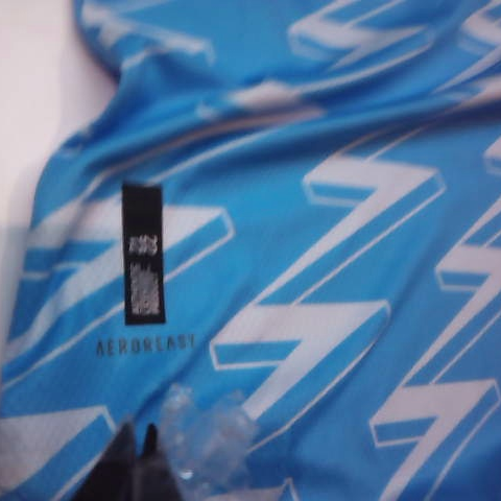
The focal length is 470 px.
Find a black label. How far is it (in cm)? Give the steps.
Position in the image: (144, 262)
Opposite edges: (141, 184), (145, 323)
Apparent size = sqrt((145 - 141)^2 + (323 - 184)^2) = 139 px
Physical size ≈ 5.2 cm
Depth = focal length * physical size / apparent size = 470 * 5.2 / 139 = 17.6 cm
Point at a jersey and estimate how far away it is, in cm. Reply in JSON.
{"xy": [313, 208], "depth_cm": 21.8}
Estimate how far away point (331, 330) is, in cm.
21.1
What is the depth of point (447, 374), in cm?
24.2
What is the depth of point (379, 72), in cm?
23.4
